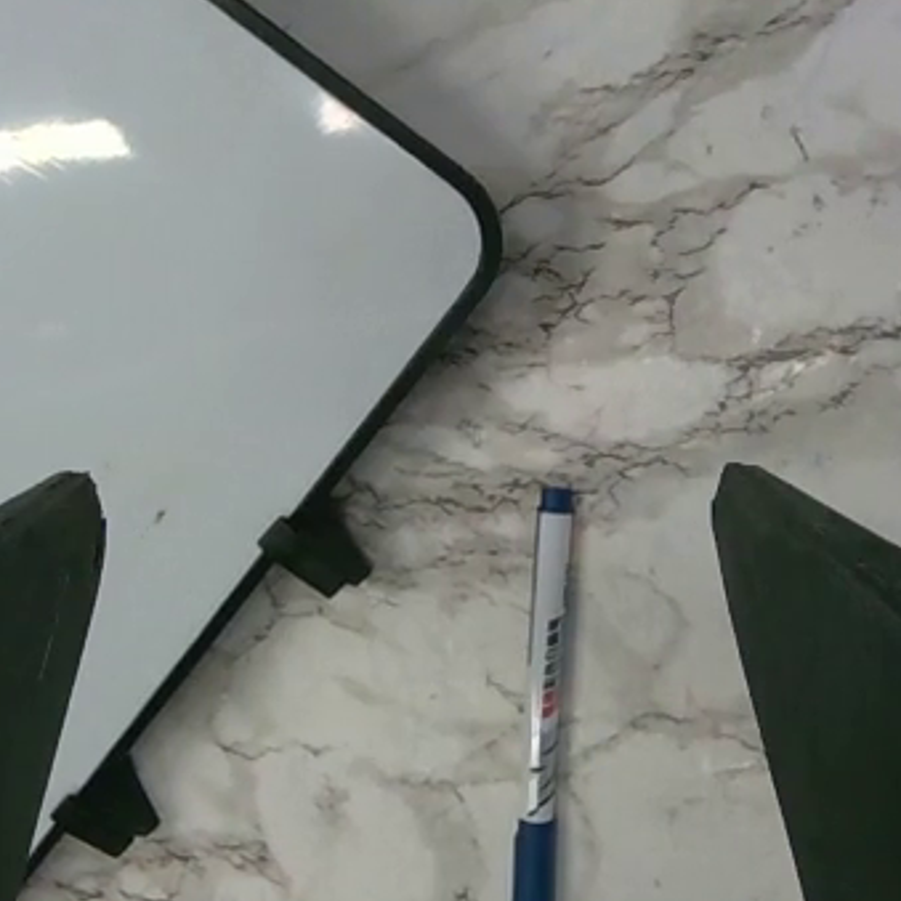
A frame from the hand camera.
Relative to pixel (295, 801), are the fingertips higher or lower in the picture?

higher

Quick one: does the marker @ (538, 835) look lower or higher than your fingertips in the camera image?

lower

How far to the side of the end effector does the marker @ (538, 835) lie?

right by 33 millimetres

